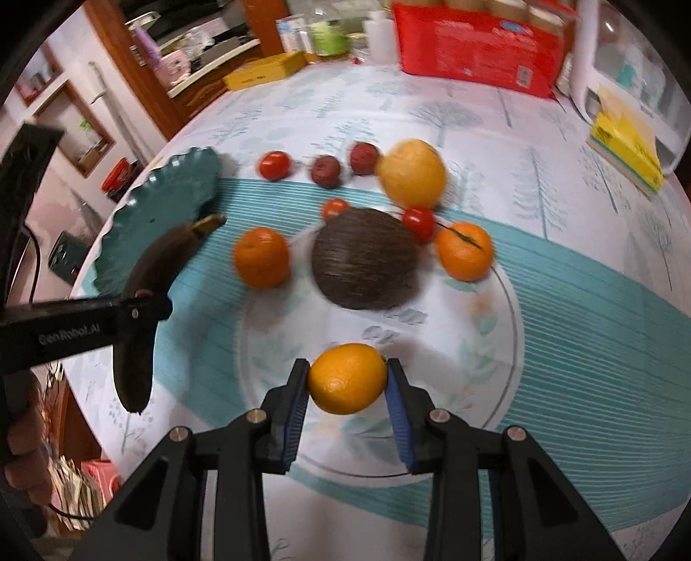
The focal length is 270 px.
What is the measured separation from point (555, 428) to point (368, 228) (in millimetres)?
176

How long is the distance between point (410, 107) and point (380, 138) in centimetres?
9.1

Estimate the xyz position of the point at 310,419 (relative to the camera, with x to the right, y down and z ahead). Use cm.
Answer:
(-2.3, 7.7, 15.3)

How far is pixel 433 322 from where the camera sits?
164 millimetres

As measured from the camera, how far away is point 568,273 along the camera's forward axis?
0.507ft

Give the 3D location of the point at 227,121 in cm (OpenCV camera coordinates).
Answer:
(-21.5, -31.6, 36.3)

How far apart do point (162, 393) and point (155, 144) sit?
1.52m

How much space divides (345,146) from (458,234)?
0.18 metres

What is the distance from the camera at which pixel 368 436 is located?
14.3cm

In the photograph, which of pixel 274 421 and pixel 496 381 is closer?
pixel 274 421

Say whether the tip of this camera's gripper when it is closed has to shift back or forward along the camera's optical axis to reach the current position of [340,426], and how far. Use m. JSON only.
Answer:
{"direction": "forward", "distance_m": 0.019}

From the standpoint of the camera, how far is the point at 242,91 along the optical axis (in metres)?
0.44

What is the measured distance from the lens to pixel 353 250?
13.1 cm

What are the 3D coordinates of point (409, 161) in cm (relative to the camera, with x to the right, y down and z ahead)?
(4.4, -9.5, 16.4)

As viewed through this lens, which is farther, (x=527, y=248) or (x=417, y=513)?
(x=527, y=248)

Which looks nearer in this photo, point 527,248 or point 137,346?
point 137,346

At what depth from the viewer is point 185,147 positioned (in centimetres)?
36.4

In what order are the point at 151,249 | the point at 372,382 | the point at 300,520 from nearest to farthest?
1. the point at 372,382
2. the point at 300,520
3. the point at 151,249

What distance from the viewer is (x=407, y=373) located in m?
0.15

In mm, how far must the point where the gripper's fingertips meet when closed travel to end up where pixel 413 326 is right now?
58

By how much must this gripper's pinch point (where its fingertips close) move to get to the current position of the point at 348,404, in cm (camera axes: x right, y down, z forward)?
(0.0, 0.7, -2.8)

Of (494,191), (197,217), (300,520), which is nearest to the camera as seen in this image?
(300,520)

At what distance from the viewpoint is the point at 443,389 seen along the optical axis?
14.6 cm

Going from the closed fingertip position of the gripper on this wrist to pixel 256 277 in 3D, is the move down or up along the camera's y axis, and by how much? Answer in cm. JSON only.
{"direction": "up", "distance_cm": 5.0}

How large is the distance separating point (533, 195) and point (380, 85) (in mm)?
299

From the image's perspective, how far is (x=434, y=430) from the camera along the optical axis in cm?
6.7

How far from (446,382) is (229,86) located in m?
0.74
